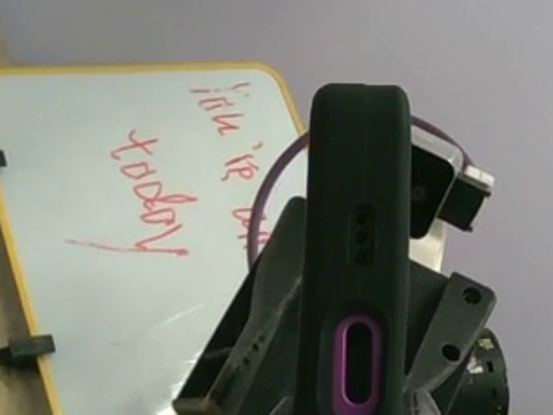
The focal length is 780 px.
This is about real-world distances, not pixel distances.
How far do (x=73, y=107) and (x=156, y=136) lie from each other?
2.71 inches

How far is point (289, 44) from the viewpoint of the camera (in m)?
0.834

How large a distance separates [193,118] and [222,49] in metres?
0.154

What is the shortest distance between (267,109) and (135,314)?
0.804ft

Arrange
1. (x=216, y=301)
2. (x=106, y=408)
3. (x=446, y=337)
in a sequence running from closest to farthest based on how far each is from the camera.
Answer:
(x=446, y=337)
(x=106, y=408)
(x=216, y=301)

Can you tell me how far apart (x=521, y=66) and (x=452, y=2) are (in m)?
0.097

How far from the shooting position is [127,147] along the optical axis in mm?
680

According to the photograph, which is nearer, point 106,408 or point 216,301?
point 106,408

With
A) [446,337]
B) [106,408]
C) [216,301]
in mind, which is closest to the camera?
[446,337]

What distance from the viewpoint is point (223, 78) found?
2.471 ft

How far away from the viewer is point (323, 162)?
3.58 inches

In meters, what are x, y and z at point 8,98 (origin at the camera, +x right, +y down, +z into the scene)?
(-0.207, -0.084, 0.665)

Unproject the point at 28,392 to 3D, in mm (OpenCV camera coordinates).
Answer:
(-176, 135, 587)

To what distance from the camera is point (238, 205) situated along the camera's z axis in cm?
69.2

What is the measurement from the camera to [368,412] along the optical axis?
0.272 feet

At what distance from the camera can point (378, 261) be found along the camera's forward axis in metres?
0.086

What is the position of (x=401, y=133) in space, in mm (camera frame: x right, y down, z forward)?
(15, -9, 90)

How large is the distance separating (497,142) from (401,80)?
11.9 cm

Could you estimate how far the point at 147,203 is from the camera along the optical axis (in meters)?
0.661

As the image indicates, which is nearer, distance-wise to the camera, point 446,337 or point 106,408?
point 446,337

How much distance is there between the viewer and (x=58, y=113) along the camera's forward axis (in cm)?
67.4

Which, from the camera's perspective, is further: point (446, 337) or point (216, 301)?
point (216, 301)
